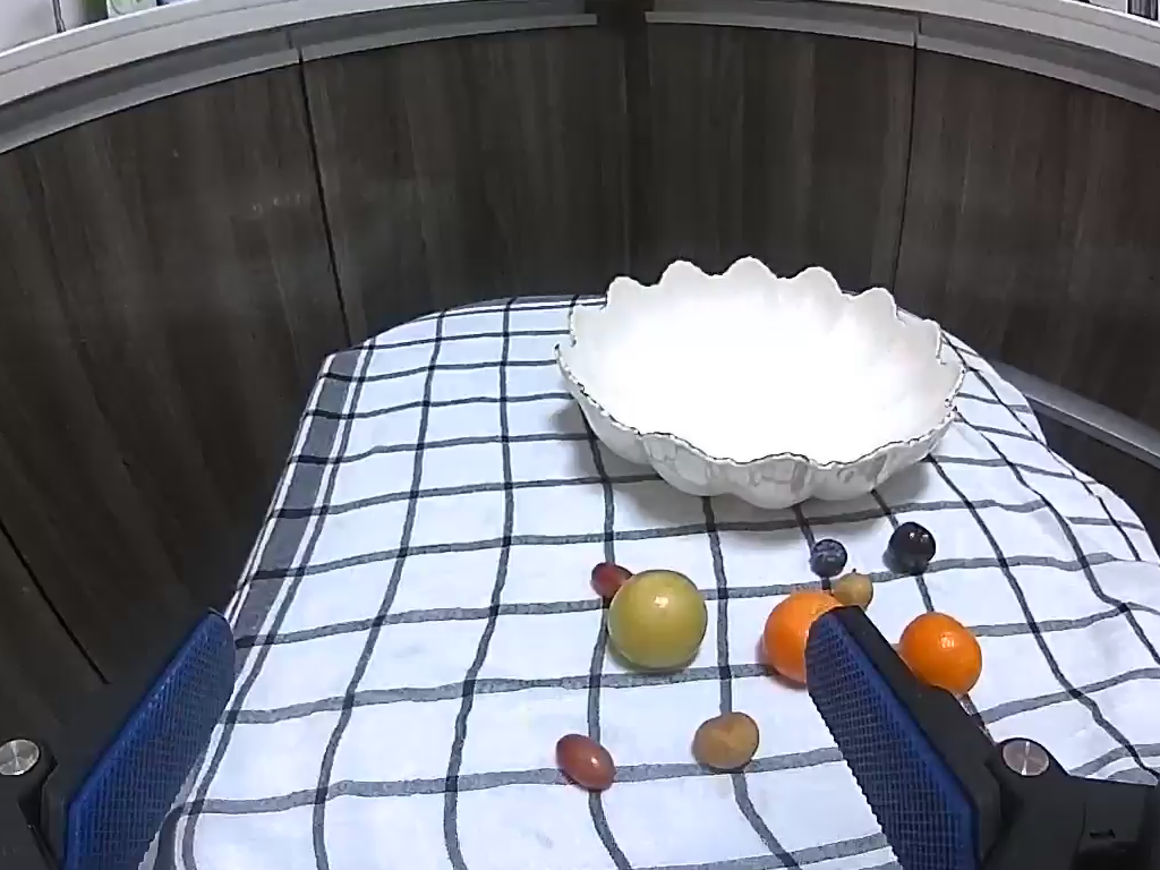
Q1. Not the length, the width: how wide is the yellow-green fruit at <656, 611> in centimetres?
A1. 4.6 cm.

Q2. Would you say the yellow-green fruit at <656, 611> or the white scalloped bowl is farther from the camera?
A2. The white scalloped bowl.

